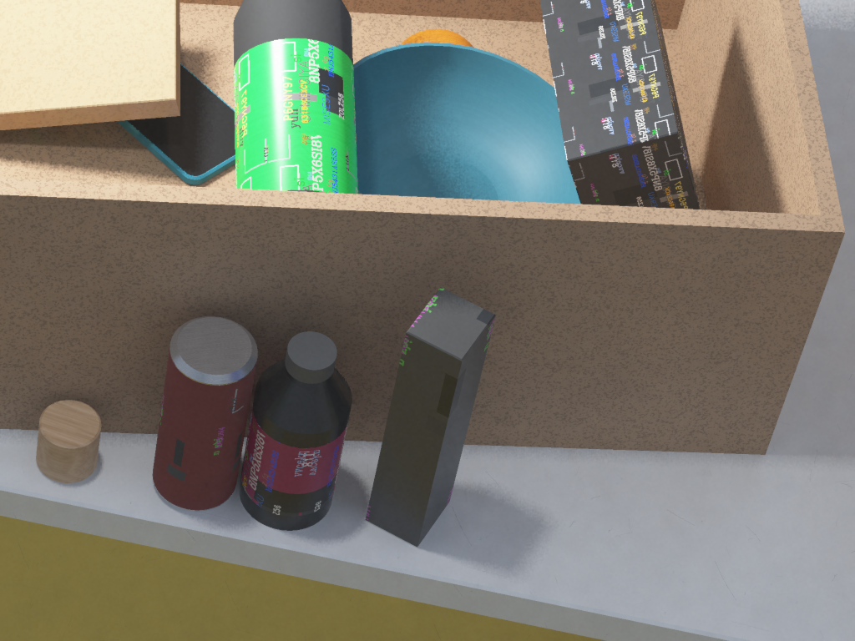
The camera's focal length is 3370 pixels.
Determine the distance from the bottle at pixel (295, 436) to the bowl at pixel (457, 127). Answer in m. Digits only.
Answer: 0.32
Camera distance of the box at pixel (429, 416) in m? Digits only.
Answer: 2.02
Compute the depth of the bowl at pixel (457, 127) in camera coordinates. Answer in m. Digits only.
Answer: 2.25
